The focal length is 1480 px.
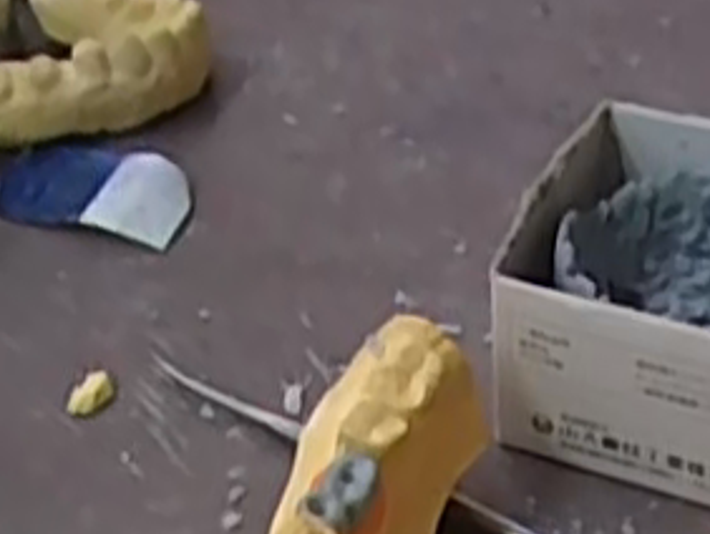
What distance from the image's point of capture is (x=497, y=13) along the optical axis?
1.155 feet

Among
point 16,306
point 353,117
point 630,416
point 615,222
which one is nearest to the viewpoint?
point 630,416

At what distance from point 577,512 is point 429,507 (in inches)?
1.32

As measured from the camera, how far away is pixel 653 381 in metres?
0.22

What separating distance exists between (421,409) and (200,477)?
49 millimetres

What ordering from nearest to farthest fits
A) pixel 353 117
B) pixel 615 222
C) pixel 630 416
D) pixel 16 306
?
pixel 630 416 → pixel 615 222 → pixel 16 306 → pixel 353 117

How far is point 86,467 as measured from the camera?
246 millimetres

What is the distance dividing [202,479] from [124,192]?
75mm

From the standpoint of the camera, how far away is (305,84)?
0.33 metres

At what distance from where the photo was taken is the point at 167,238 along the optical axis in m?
0.29

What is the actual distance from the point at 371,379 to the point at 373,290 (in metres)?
0.07

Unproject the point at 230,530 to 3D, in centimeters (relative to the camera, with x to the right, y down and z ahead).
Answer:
(-1.9, 4.1, 23.3)

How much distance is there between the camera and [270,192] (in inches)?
11.87

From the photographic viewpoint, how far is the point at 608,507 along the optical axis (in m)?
0.23

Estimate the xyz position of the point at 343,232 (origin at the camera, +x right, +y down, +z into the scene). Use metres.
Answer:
(-0.002, -0.007, 0.289)

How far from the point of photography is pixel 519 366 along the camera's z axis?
22.9 cm

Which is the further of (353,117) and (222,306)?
(353,117)

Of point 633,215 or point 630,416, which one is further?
point 633,215

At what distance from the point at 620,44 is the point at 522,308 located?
0.450ft

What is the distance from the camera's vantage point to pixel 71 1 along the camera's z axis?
0.34m

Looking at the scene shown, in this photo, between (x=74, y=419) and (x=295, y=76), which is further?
(x=295, y=76)

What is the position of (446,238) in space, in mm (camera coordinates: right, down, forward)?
(18, -6, 287)
